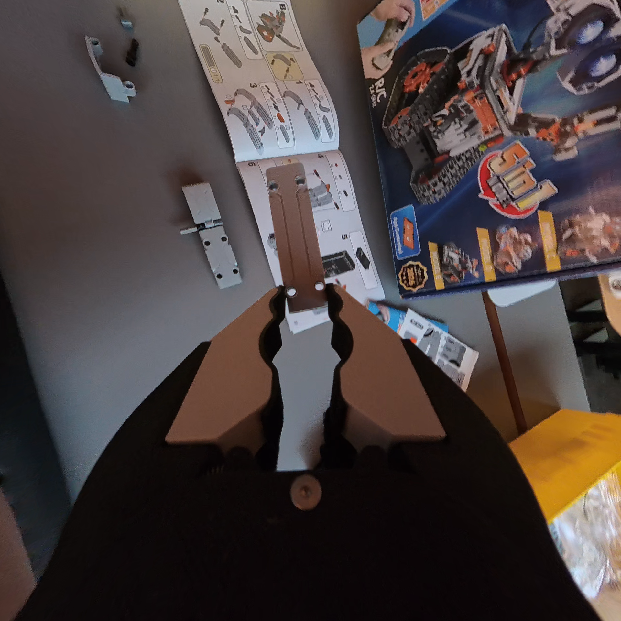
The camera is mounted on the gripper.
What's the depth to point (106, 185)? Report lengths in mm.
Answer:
230
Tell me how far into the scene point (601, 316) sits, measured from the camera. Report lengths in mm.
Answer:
1448
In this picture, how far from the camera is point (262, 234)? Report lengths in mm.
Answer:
269
